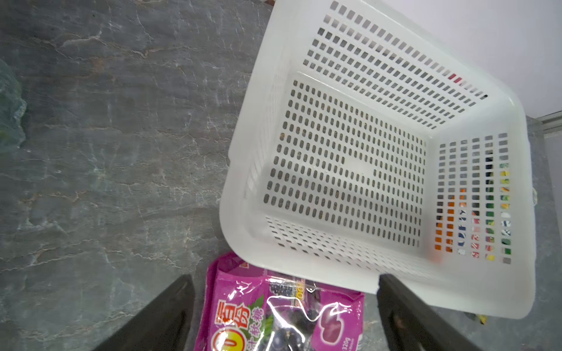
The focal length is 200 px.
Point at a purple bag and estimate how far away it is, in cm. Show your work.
Pixel: (266, 310)
Edge pixels: (204, 301), (363, 301)
Apparent span = 363 − 204 = 159 px
Real span ≈ 14.2 cm
Depth = focal length × real span / apparent span = 200 × 14.2 / 159 = 17.9 cm
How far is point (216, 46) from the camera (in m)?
0.260
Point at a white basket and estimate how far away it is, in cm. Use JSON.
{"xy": [379, 133], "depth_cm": 31.9}
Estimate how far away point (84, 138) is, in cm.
20.2
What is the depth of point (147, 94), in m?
0.226
